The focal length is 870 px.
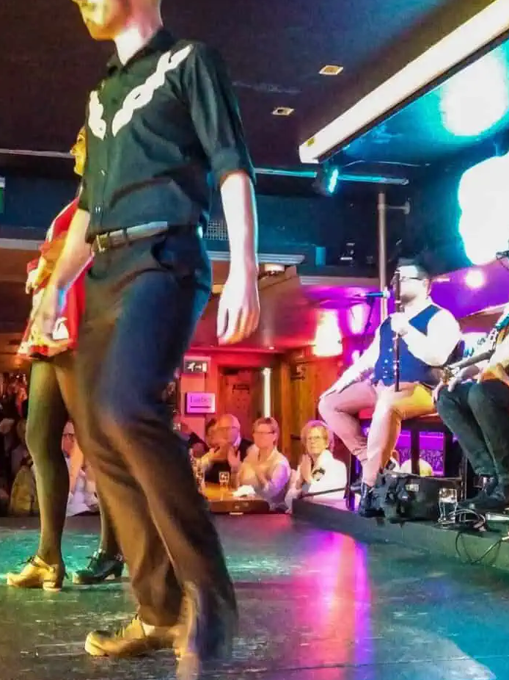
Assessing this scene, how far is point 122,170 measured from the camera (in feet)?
5.23

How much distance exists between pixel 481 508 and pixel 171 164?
9.33ft

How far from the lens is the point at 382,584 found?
2745 millimetres

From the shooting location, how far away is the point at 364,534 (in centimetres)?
427

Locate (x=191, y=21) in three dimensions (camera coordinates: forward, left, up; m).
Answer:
(4.87, 0.36, 1.79)

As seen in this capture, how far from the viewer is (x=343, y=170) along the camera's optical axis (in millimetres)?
7834

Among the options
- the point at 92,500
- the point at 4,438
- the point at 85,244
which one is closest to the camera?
the point at 85,244

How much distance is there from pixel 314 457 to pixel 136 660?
183 inches

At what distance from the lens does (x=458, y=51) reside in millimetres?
5030

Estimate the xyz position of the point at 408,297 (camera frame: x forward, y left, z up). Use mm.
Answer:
(5290, -910, 256)

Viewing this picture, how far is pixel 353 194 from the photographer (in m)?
8.64

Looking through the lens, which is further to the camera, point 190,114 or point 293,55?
point 293,55

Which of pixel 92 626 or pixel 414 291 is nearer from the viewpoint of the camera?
pixel 92 626

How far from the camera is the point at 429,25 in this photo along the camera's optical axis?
5000 millimetres

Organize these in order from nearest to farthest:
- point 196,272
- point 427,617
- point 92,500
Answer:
1. point 196,272
2. point 427,617
3. point 92,500

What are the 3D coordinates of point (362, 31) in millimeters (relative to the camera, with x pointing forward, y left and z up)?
(5064, -615, 1773)

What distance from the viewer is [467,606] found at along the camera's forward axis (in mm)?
2410

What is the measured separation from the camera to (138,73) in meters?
1.65

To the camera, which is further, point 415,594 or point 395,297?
point 395,297

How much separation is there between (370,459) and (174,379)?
3.48 metres

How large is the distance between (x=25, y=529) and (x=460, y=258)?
15.2ft

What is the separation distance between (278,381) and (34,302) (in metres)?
13.2

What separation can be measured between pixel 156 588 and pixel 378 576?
1.43m
